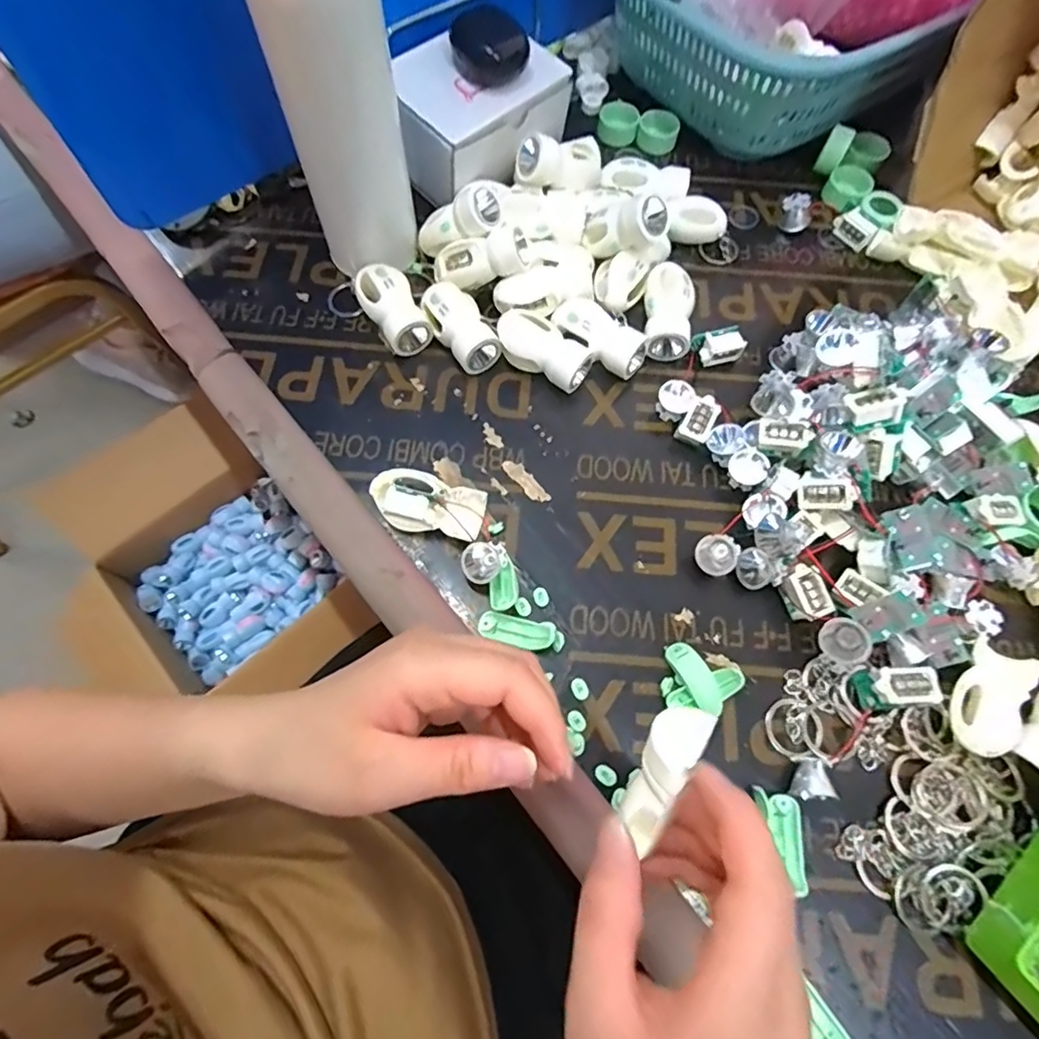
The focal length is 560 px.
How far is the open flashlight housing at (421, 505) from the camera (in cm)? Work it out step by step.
Edge pixels: (369, 492), (486, 512)
Real size ≈ 7.0 cm
Apparent size = √((486 − 369)² + (512 − 492)²) = 119 px
Depth = focal length × real size / apparent size = 560 × 7.0 / 119 = 32.9 cm
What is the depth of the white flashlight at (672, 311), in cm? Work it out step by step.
Edge pixels: (669, 261), (669, 362)
Real size ≈ 7.0 cm
Apparent size = 362 − 261 = 101 px
Depth = focal length × real size / apparent size = 560 × 7.0 / 101 = 38.8 cm
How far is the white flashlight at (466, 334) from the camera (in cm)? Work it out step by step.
Edge pixels: (432, 284), (488, 370)
Real size ≈ 6.9 cm
Apparent size = √((488 − 432)² + (370 − 284)²) = 103 px
Depth = focal length × real size / apparent size = 560 × 6.9 / 103 = 37.5 cm
